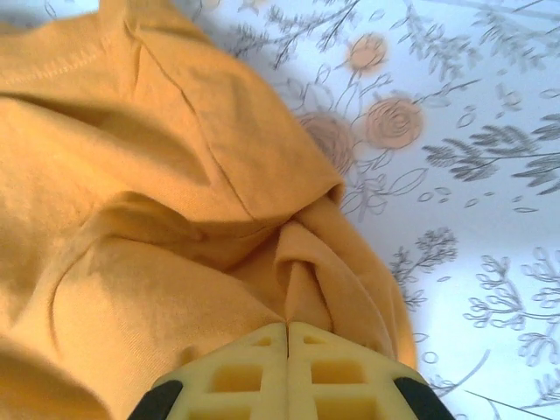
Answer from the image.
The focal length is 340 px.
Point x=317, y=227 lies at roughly 14.6 centimeters from the camera.
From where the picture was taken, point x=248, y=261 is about 15.8 centimeters away.
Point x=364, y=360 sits 7.0 centimeters from the camera.
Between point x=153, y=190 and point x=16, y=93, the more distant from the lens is point x=16, y=93.
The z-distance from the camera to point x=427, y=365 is 16.2 centimeters.
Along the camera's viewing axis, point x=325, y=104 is 17.7 centimeters out.
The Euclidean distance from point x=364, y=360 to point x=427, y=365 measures 11.5 centimeters.
